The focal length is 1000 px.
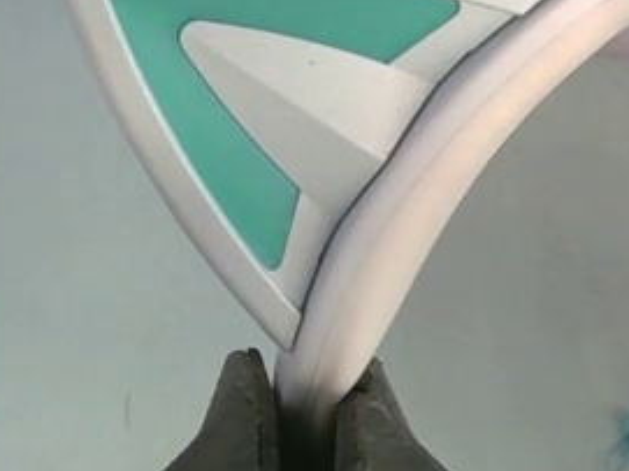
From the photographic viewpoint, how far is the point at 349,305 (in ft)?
0.391

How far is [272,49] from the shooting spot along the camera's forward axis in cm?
10.9

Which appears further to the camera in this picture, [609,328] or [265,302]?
[609,328]

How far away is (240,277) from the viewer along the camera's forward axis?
0.394ft

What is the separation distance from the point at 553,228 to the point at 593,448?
19.0 cm

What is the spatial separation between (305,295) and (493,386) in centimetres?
61.5

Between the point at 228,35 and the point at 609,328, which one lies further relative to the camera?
the point at 609,328

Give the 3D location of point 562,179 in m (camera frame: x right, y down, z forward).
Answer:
(0.209, -0.047, 0.839)

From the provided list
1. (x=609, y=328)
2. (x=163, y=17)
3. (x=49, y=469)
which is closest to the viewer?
(x=163, y=17)

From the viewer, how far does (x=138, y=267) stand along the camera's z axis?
27.93 inches

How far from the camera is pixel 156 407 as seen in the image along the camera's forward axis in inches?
25.71

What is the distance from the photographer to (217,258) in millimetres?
120

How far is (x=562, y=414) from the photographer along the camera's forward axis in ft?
2.333

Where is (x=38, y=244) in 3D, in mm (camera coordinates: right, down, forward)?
(-195, 7, 704)

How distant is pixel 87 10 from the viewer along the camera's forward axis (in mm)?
108

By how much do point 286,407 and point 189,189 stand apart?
0.028m

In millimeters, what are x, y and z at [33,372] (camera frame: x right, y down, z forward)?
(-183, 90, 649)

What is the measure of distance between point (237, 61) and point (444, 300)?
2.129 ft

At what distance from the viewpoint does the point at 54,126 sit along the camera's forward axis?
764 mm

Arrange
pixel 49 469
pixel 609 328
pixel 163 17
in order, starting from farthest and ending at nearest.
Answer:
pixel 609 328 > pixel 49 469 > pixel 163 17

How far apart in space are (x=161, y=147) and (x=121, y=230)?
2.043ft

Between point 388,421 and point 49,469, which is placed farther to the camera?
point 49,469
